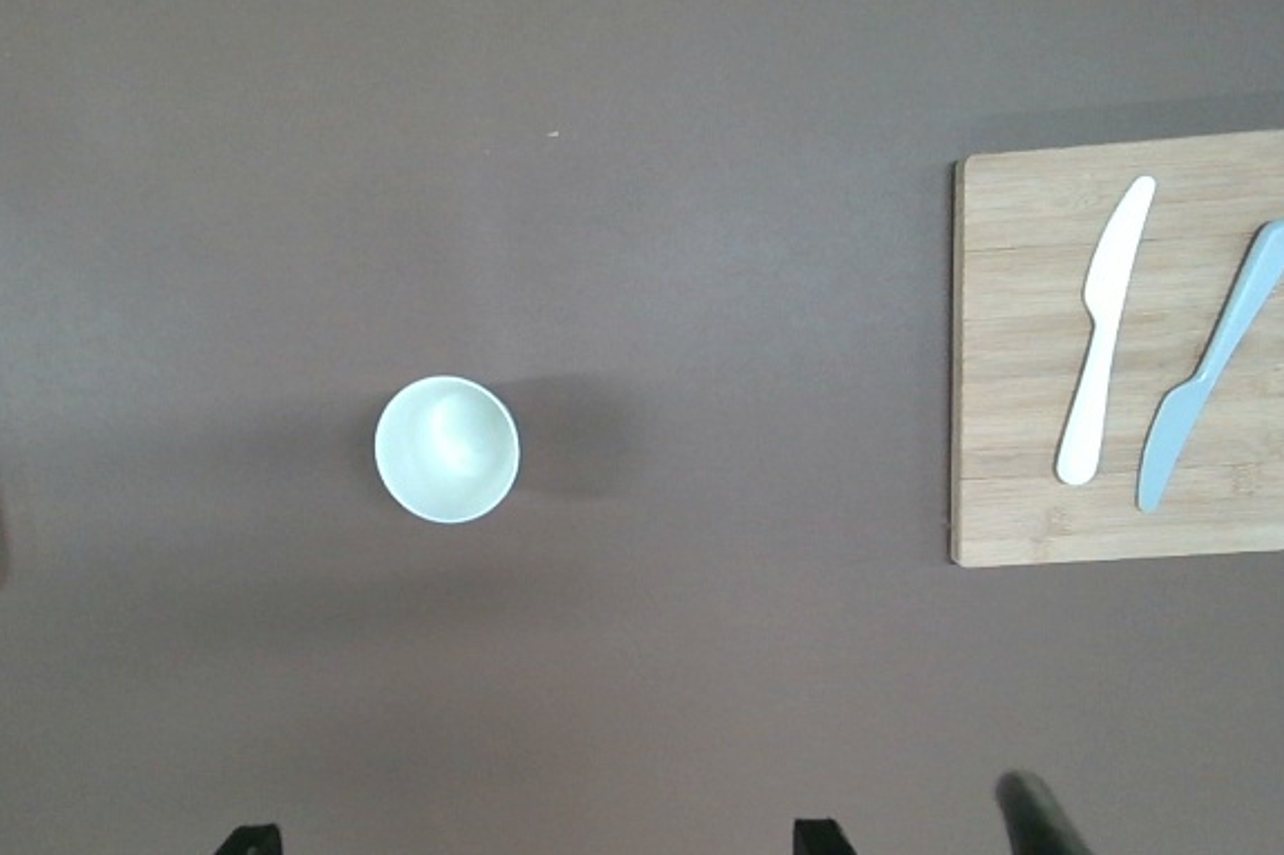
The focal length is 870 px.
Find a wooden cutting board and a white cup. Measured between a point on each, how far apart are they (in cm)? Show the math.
Wooden cutting board: pixel (1032, 208), depth ~ 48.3 cm
White cup: pixel (447, 443), depth ~ 51.1 cm
Offset across the image ~ 35.8 cm
Depth offset = 51.1 - 48.3 = 2.8 cm
Total distance = sqrt(offset across the image**2 + depth offset**2) = sqrt(35.8**2 + 2.8**2) = 35.9 cm
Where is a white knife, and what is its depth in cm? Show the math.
Pixel: (1108, 280)
Opposite edges: (1068, 483), (1130, 186)
Span in pixels = sqrt((1130 - 1068)**2 + (483 - 186)**2) = 303 px
Physical span ~ 16.9 cm
Depth = focal length * physical span / span in pixels = 870 * 16.9 / 303 = 48.5 cm
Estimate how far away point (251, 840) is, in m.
0.142
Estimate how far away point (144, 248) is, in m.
0.516
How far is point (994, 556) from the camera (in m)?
0.526
